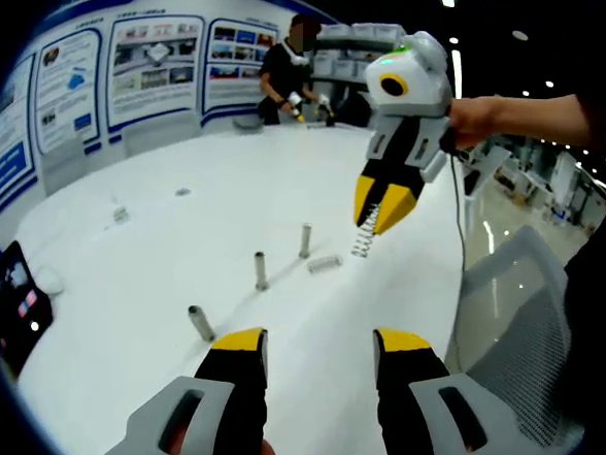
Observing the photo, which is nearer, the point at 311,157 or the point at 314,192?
the point at 314,192

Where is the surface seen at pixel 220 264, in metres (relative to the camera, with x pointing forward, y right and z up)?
(0.300, -0.121, -0.054)

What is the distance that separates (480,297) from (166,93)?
238.2cm

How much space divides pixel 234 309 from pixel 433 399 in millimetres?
239

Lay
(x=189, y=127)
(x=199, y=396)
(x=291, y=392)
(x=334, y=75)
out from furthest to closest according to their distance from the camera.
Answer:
(x=334, y=75)
(x=189, y=127)
(x=291, y=392)
(x=199, y=396)

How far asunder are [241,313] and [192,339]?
0.070m

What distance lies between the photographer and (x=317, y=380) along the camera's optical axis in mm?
180

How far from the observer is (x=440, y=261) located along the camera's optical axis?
341 millimetres

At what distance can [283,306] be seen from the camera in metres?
0.254

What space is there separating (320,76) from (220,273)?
2796 millimetres

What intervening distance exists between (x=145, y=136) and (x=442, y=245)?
117.0 cm

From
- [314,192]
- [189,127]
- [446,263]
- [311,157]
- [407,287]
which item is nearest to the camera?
[407,287]

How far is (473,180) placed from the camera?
3.205ft

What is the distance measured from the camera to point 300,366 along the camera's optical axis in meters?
0.191

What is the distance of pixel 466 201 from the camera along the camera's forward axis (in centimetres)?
82.7

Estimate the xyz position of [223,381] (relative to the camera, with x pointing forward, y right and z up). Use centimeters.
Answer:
(6.5, -3.2, -5.8)

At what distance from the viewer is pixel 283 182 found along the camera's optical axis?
0.553 meters

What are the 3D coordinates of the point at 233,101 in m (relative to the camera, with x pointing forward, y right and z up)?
(2.075, -0.800, 1.401)

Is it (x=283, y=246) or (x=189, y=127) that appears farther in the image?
(x=189, y=127)

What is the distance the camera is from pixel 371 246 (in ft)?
1.205

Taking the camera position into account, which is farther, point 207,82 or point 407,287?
point 207,82

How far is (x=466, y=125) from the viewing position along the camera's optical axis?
6.58 inches

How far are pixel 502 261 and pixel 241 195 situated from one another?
1.743 ft
